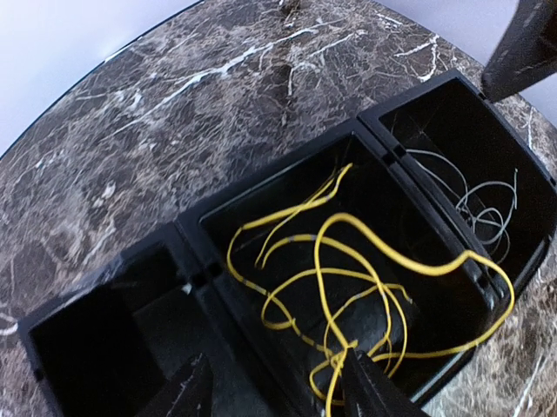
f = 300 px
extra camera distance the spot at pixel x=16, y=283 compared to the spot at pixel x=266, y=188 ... 4.6 cm
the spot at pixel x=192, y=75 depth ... 29.0 cm
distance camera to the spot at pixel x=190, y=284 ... 13.3 cm
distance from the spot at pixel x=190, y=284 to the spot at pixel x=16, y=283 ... 21.5 cm
